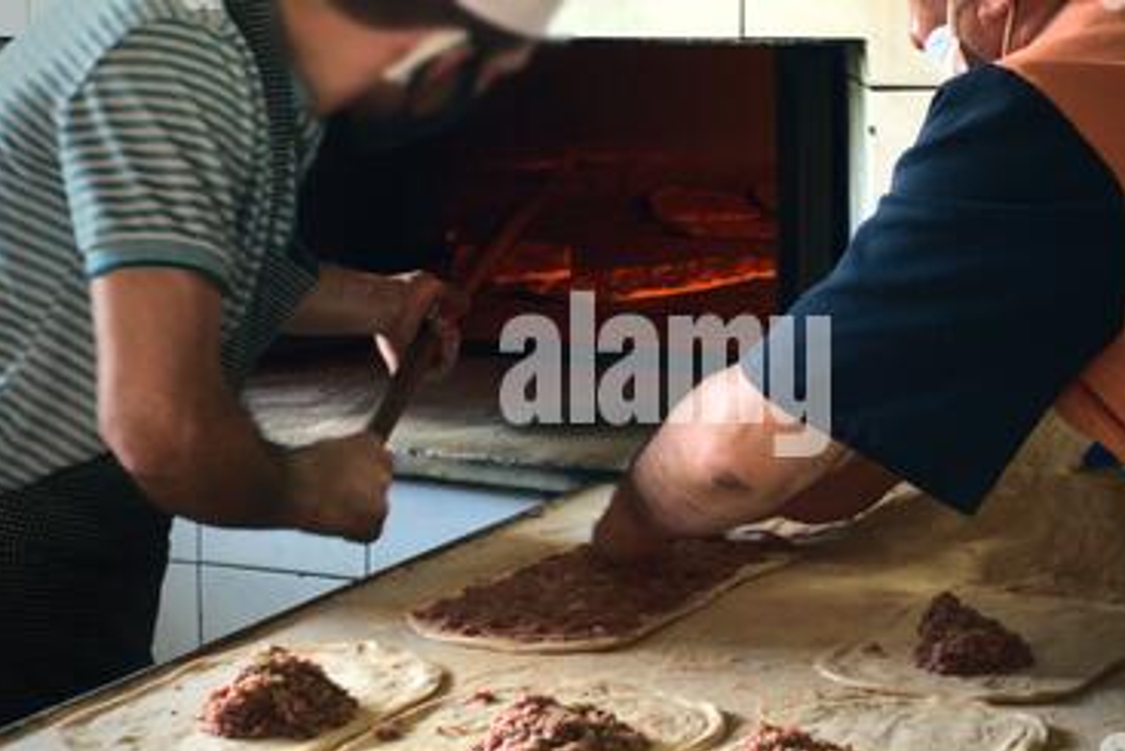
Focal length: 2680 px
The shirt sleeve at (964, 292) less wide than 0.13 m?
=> No
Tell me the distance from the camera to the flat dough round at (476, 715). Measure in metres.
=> Roughly 2.28 m from the viewpoint.
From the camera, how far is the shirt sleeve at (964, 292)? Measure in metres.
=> Around 2.15 m.
